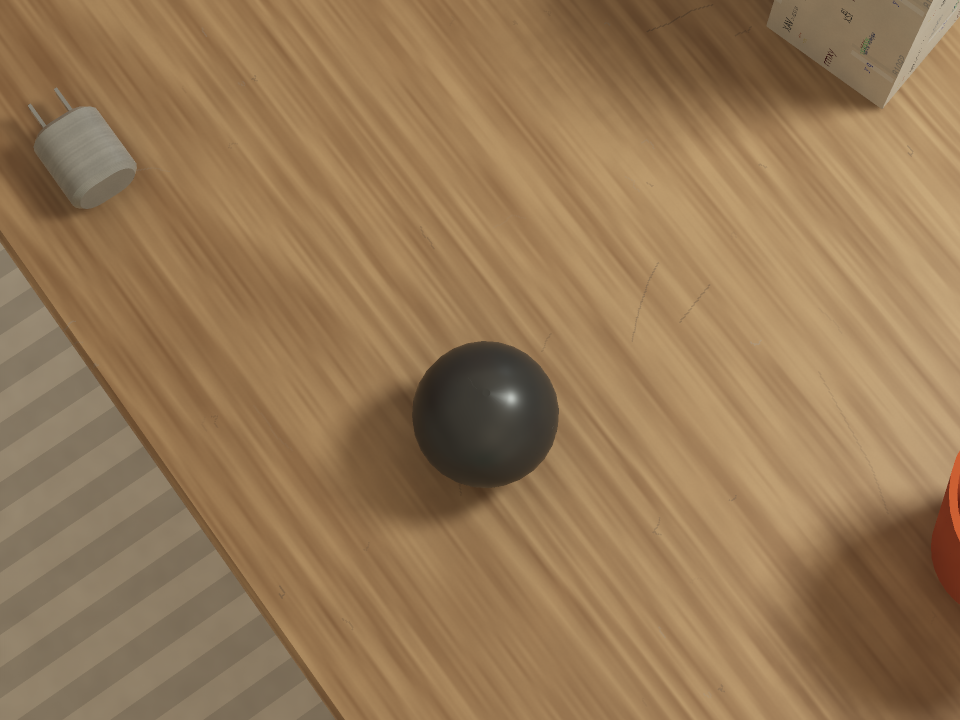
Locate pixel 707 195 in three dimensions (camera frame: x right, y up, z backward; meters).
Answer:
(0.095, 0.069, -0.826)

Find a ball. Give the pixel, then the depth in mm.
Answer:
(485, 414), 738 mm

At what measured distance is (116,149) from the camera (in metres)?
0.807

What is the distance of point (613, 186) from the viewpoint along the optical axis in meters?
0.827

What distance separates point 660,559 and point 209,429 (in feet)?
0.612

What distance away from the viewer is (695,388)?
0.800m

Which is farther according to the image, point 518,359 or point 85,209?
point 85,209

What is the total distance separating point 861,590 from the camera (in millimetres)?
775

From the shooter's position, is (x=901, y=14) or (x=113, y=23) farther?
(x=113, y=23)

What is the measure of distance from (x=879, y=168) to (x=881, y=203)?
0.052 ft

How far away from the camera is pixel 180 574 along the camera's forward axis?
1.669 meters

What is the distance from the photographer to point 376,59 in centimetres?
84.5

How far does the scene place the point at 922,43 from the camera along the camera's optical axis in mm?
807

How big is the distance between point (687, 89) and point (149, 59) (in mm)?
229

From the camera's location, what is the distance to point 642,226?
32.35 inches

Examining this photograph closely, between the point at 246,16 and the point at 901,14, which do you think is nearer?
the point at 901,14

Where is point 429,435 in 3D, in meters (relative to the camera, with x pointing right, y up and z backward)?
(-0.019, -0.029, -0.749)

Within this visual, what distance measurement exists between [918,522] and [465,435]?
18.7cm
